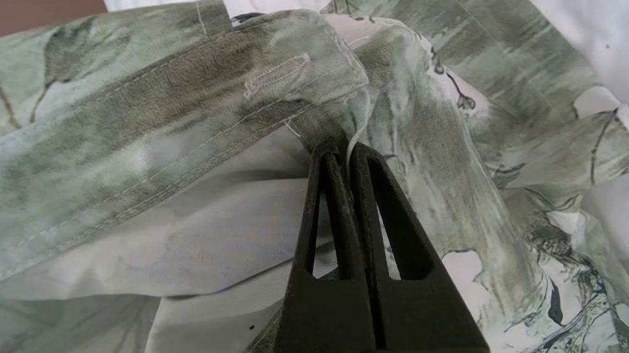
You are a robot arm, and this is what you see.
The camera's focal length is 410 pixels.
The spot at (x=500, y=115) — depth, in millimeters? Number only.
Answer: 204
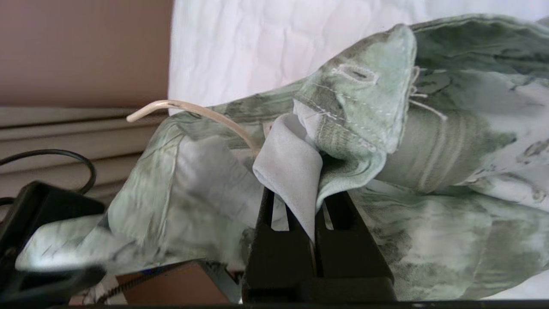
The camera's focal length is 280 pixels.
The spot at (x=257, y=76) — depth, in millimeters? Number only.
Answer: 508
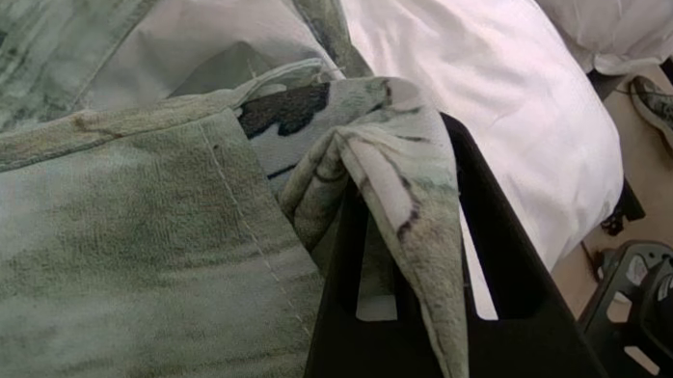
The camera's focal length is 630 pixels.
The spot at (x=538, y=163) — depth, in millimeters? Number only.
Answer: 471
